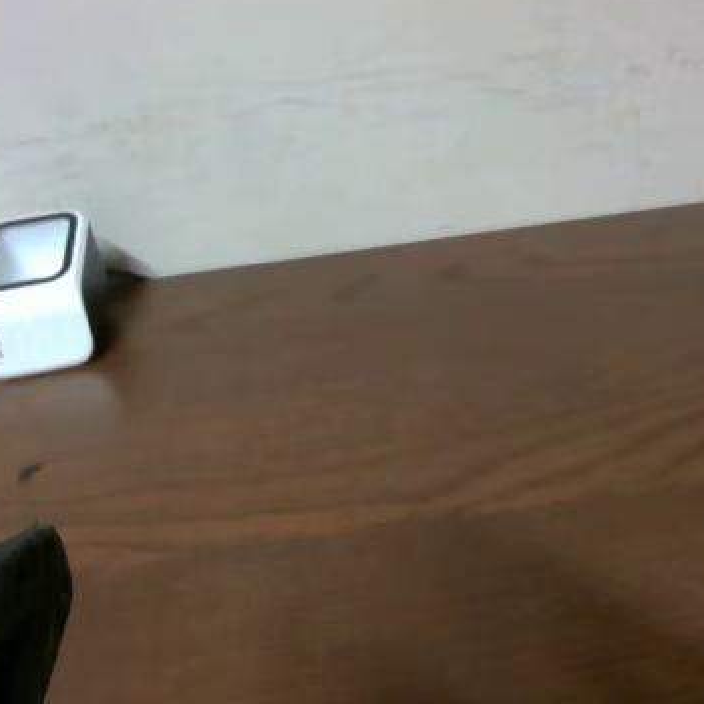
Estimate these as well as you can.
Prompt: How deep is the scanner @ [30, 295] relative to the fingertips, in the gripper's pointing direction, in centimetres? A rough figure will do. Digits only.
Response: 36

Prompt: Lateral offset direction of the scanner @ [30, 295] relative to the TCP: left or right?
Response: left

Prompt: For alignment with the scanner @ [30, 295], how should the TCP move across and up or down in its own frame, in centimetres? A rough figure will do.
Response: left by 25, then down by 9

